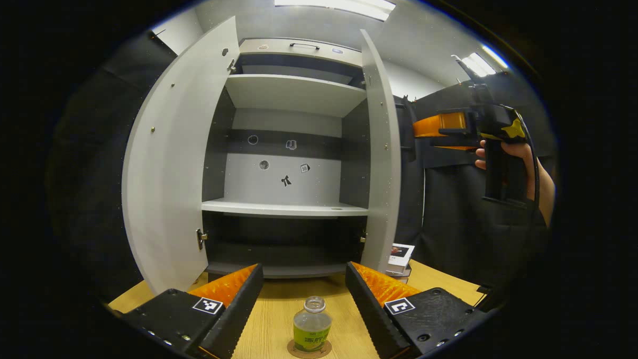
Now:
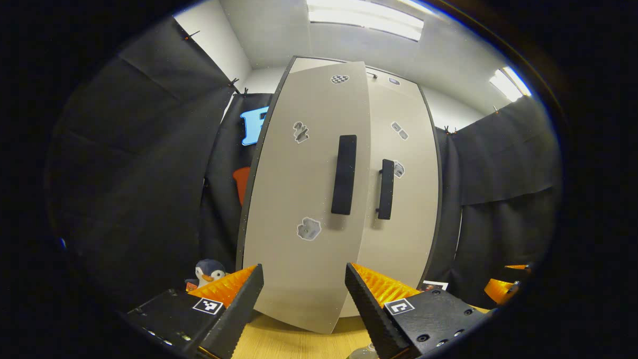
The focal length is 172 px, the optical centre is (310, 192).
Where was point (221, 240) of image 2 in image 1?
hidden
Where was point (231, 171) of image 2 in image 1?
hidden
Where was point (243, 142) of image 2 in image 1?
hidden
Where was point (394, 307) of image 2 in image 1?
on the gripper
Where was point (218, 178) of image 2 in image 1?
hidden
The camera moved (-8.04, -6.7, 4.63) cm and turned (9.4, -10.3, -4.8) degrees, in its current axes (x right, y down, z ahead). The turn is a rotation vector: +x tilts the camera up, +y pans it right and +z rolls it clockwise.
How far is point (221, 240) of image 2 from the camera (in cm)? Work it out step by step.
Same point in image 1: hidden, so can't triangulate
Estimated depth ≈ 99.9 cm
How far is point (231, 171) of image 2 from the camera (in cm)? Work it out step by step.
Same point in image 1: hidden, so can't triangulate
Estimated depth ≈ 106.3 cm
